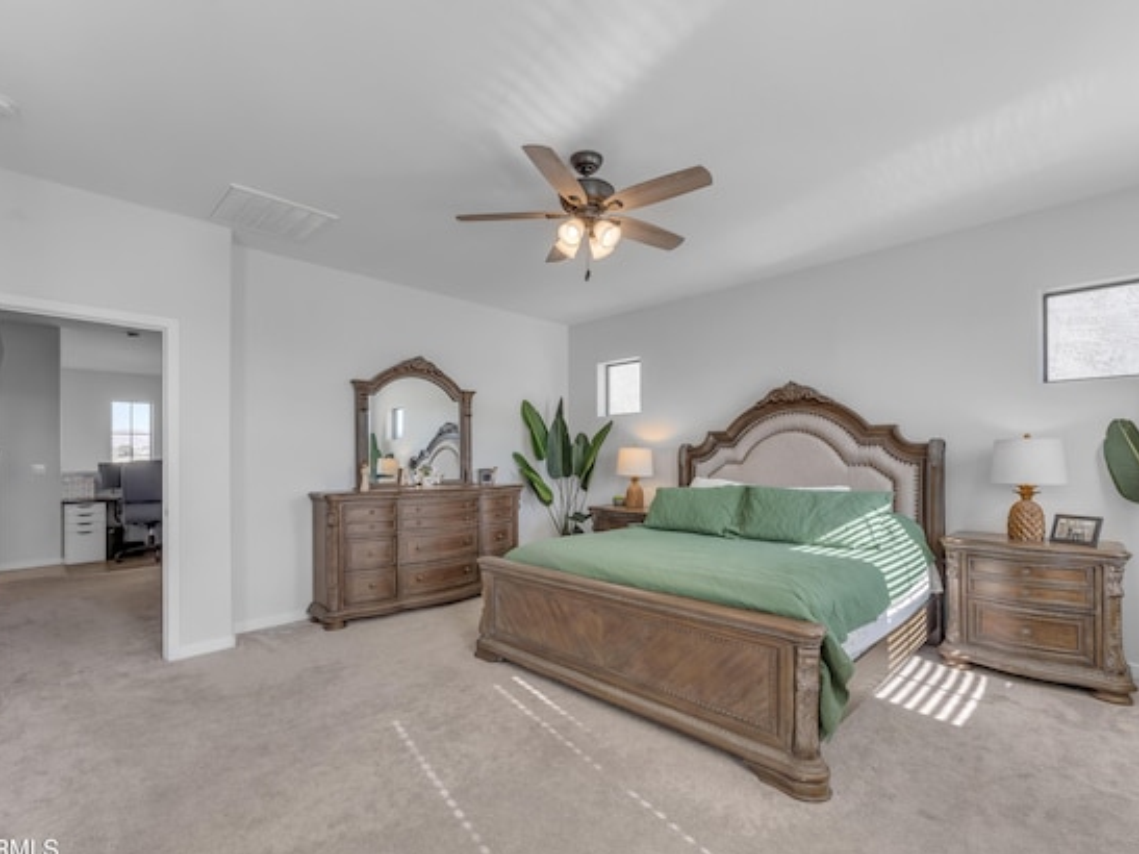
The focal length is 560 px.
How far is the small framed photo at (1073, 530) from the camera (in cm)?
320.5
